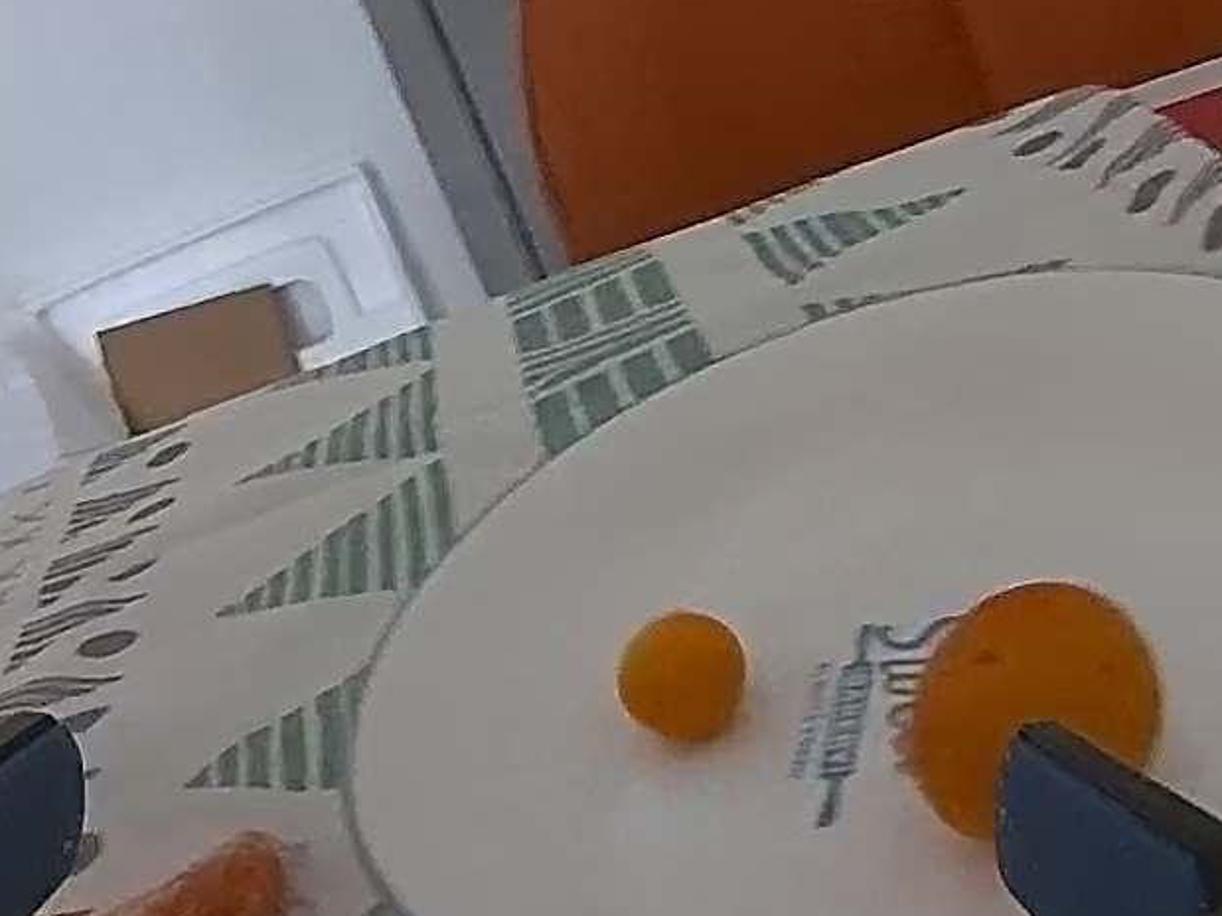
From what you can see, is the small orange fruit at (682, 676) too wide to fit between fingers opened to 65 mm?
no

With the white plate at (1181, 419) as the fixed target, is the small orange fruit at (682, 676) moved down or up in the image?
up

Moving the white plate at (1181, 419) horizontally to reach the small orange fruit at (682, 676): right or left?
left

